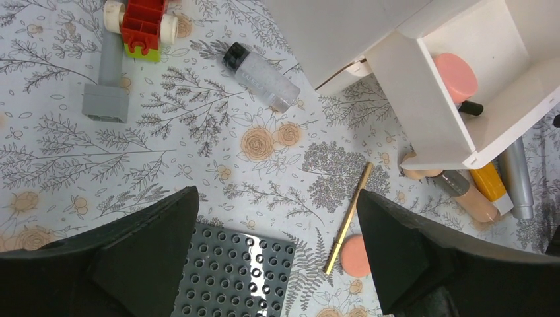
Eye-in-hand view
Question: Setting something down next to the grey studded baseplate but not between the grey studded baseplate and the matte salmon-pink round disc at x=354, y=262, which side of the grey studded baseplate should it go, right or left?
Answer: left

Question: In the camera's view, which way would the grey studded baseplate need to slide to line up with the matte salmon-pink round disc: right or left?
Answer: right

